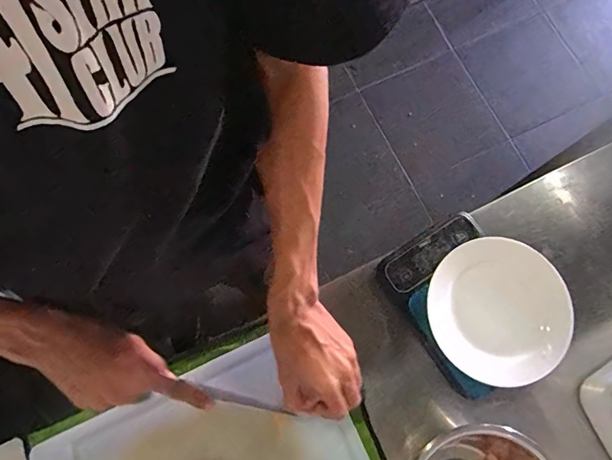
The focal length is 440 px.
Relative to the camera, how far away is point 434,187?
1.680 meters

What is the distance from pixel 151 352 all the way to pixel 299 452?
20.2 cm

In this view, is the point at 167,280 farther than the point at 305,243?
Yes

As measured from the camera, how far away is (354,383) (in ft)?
1.519

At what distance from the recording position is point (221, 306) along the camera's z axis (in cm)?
54.8

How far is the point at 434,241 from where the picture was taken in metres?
0.558

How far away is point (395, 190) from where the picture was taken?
157.8 cm

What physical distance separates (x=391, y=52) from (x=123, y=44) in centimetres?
176.1

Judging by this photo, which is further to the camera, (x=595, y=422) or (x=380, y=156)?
(x=380, y=156)

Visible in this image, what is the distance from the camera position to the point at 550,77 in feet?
5.531

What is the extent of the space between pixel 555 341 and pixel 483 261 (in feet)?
0.396

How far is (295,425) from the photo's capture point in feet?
1.653

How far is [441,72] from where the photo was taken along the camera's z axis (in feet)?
5.607

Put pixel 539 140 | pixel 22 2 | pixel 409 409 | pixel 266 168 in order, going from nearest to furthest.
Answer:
pixel 22 2 → pixel 266 168 → pixel 409 409 → pixel 539 140

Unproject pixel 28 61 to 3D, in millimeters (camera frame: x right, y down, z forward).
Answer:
(-110, -66, 172)

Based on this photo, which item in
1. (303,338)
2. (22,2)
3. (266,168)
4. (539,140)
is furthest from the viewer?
(539,140)

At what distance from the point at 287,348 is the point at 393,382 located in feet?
0.903

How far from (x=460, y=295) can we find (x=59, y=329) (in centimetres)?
43.2

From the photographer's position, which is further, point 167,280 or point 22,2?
point 167,280

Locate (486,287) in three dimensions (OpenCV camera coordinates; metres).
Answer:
(0.219, 0.070, 0.529)

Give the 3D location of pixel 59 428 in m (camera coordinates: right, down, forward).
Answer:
(-0.280, 0.226, 0.496)

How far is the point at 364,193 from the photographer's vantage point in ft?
5.349

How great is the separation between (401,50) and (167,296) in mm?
1565
